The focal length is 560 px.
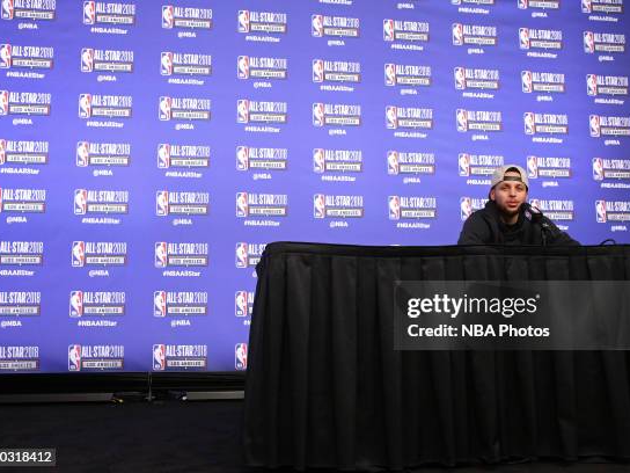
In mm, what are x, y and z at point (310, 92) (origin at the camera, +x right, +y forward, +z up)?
(-29, 4139, 1056)

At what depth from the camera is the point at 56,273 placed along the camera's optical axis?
12.5 ft

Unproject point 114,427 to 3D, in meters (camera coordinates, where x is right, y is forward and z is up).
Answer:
(-1.02, 2.89, -0.97)

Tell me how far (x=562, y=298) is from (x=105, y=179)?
3.05 meters

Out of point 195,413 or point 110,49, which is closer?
point 195,413

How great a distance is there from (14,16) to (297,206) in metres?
2.35

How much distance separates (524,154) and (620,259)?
7.48 feet

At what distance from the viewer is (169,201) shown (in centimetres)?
393

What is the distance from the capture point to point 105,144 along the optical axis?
12.9ft

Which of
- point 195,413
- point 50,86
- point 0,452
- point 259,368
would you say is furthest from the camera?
point 50,86

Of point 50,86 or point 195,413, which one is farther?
point 50,86

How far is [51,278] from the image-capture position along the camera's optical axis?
381 centimetres

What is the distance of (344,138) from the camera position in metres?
4.11

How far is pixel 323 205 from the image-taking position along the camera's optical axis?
4.03 meters

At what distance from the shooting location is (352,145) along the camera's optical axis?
4092mm

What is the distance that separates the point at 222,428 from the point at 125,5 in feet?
9.87

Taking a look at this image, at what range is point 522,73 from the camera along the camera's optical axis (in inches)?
169

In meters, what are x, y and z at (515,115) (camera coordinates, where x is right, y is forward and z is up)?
(1.53, 4.25, 0.92)

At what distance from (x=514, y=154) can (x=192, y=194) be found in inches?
93.7

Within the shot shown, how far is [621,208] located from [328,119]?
233 cm

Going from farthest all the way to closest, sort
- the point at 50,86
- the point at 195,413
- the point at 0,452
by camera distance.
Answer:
the point at 50,86, the point at 195,413, the point at 0,452

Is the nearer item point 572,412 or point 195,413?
point 572,412

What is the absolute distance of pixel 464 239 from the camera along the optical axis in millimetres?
2729
